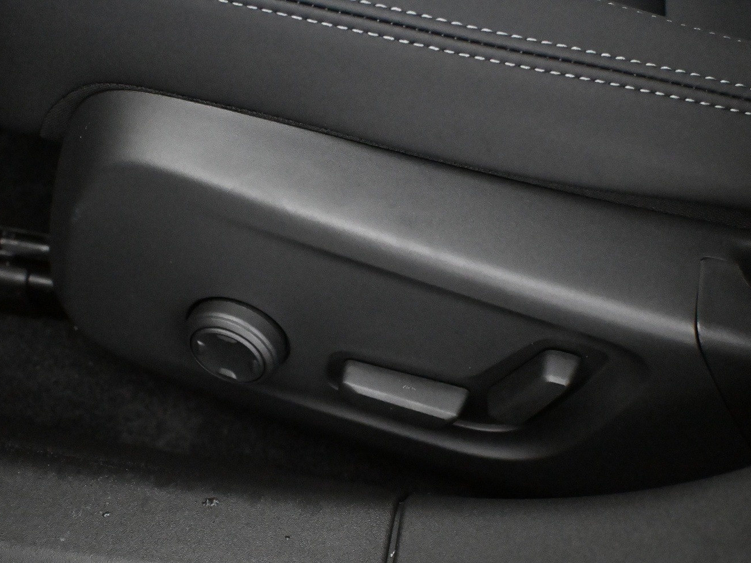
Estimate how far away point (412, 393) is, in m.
0.506
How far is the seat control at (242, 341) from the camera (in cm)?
52.9
